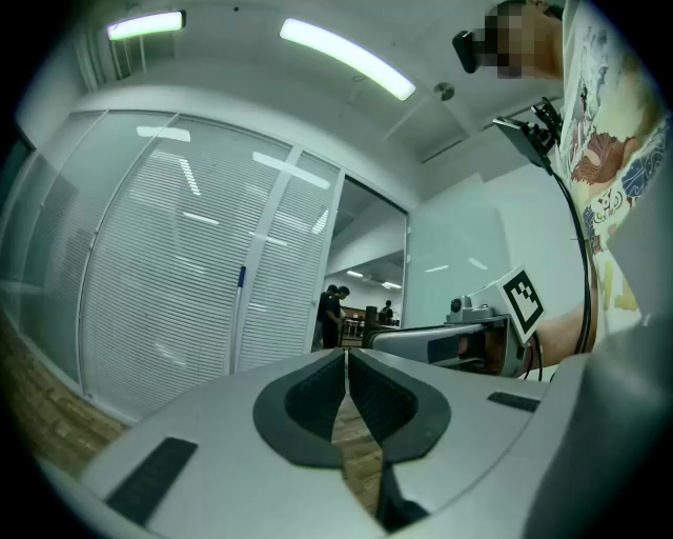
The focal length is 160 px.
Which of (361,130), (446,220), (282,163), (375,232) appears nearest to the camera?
(282,163)

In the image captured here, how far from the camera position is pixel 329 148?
53.61 inches

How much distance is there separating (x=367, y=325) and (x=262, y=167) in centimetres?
274.7

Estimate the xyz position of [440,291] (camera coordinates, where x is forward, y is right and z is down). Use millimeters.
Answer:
(1299, 913, 197)

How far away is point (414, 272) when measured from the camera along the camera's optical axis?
157.4cm

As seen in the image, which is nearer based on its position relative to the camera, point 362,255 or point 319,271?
point 319,271

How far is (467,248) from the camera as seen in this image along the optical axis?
1158 mm

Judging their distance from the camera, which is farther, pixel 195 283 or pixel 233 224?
pixel 233 224

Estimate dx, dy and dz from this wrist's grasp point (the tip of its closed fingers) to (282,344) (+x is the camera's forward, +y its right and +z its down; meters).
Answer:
(0.875, -0.400, 0.460)

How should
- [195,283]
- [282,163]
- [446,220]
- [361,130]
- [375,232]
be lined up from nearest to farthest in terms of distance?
[195,283] < [282,163] < [446,220] < [361,130] < [375,232]

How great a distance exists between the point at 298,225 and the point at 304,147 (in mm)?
796

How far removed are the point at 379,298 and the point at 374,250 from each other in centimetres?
261.5

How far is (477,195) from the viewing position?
3.648 ft

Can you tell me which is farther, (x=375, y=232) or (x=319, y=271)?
(x=375, y=232)

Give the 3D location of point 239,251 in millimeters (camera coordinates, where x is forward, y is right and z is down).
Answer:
(937, -663, -122)

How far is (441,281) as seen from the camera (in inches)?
51.68

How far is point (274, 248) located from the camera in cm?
105.2

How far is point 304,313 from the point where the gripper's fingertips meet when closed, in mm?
1043

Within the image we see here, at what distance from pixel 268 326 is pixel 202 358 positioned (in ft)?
1.59

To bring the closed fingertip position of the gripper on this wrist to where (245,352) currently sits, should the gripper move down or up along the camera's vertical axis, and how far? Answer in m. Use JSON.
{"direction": "down", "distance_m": 0.478}

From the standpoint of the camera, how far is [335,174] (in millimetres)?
1379

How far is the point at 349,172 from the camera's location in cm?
143.0

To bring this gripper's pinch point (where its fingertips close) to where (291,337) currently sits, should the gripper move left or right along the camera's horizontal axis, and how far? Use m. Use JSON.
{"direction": "left", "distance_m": 0.341}

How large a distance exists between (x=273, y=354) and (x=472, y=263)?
1.68 metres

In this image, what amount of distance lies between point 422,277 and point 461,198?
0.89 metres

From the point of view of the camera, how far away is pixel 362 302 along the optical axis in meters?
5.11

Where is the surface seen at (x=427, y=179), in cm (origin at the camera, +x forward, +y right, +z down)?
(209.7, 136.8, -141.1)
